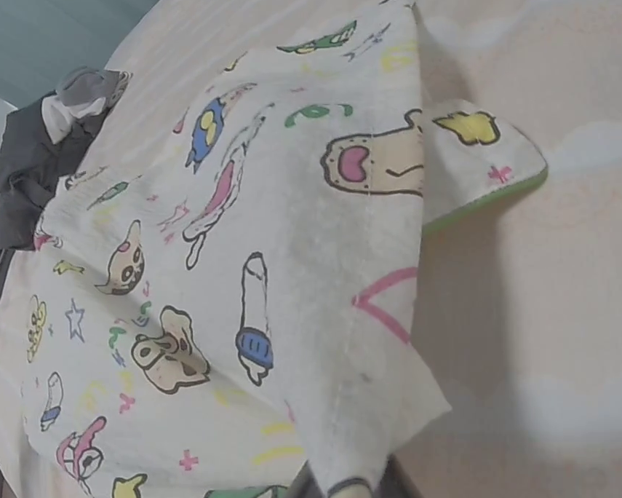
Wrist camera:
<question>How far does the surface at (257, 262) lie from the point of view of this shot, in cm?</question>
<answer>10.8 centimetres.</answer>
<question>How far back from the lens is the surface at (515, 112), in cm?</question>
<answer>11.8 centimetres.</answer>
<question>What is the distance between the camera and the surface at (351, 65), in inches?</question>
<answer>5.8 inches.</answer>
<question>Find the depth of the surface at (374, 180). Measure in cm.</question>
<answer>9.9 centimetres.</answer>
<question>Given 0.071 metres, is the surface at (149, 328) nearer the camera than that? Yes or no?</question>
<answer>No.</answer>
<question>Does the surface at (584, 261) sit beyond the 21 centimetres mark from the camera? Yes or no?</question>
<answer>No.</answer>
